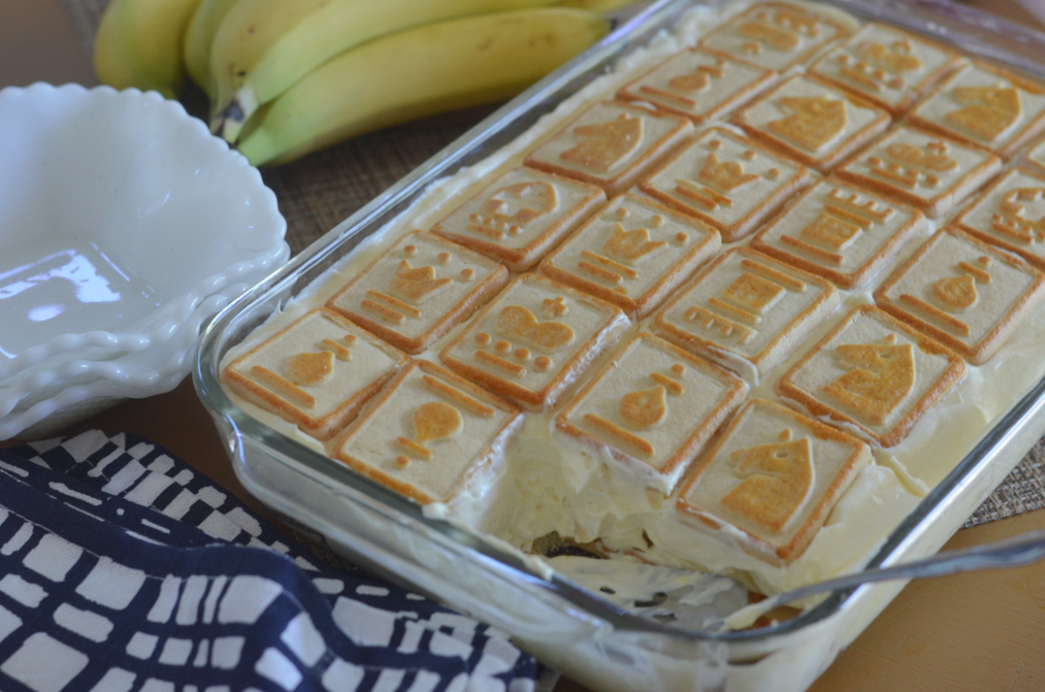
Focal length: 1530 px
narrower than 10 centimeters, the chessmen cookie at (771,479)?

yes

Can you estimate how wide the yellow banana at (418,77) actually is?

3.7 centimeters

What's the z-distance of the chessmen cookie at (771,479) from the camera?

46.3 centimeters

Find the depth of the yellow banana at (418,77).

65.4 centimeters

